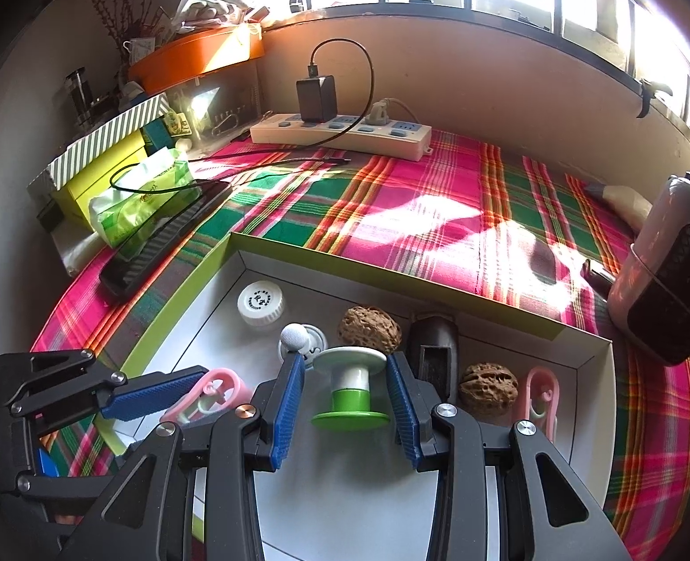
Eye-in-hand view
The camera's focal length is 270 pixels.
depth check: the spot at x=155, y=140 vs the spot at x=252, y=249, which is farther

the spot at x=155, y=140

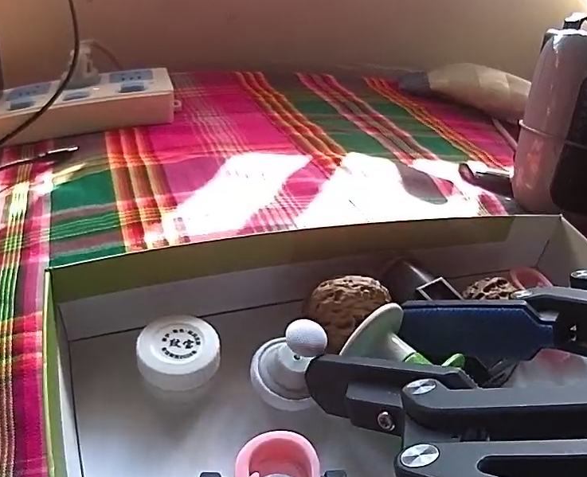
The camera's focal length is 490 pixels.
depth check: the spot at x=366, y=265 vs the spot at x=128, y=98, which is farther

the spot at x=128, y=98

